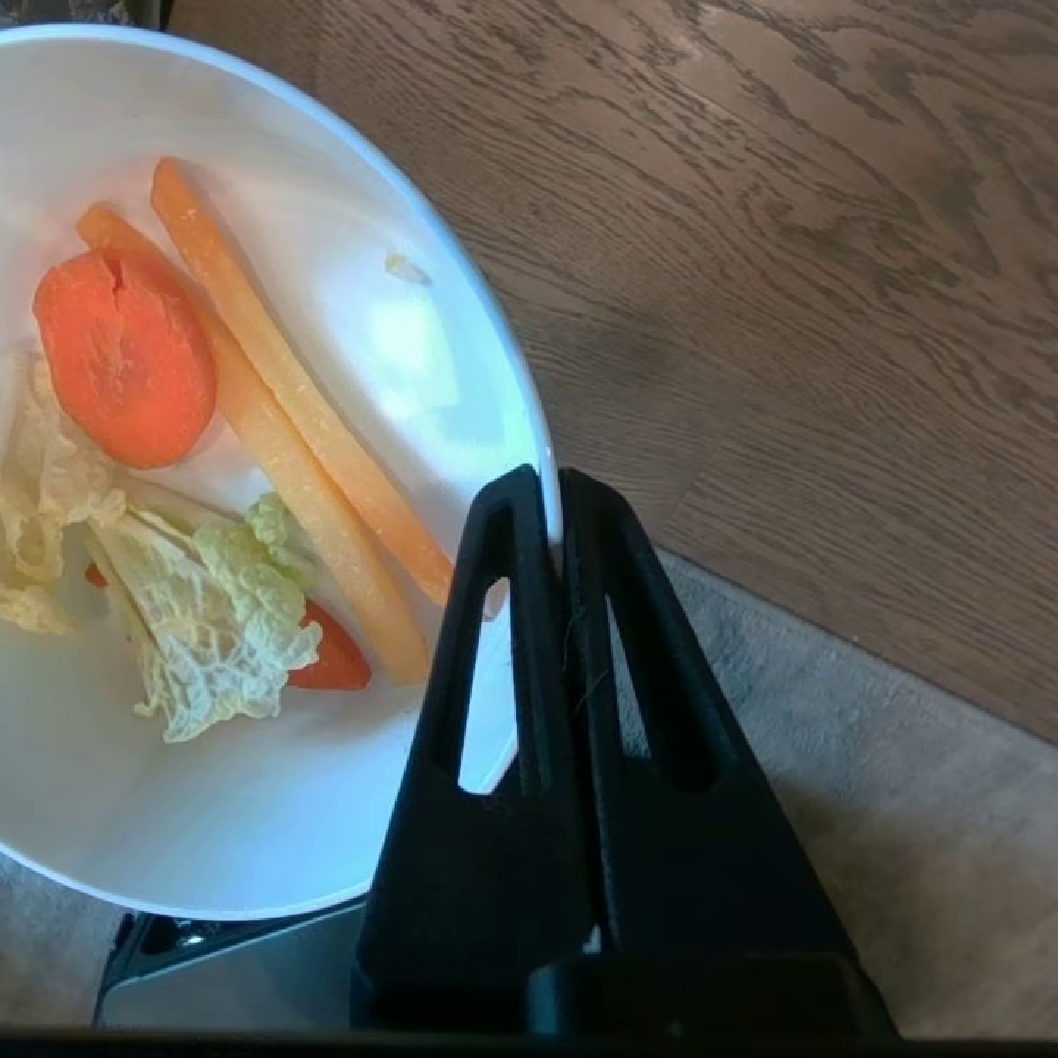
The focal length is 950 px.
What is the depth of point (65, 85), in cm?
11.5
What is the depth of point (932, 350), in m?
0.626
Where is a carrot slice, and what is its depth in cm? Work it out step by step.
Pixel: (121, 332)
Edges: (98, 252), (156, 464)
Apparent size = √((156 - 98)² + (464 - 252)²) = 220 px
Actual size ≈ 3.4 cm
Depth = focal length × actual size / apparent size = 950 × 3.4 / 220 = 14.7 cm
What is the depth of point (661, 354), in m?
0.636
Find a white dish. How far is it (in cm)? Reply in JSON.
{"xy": [225, 825], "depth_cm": 14.8}
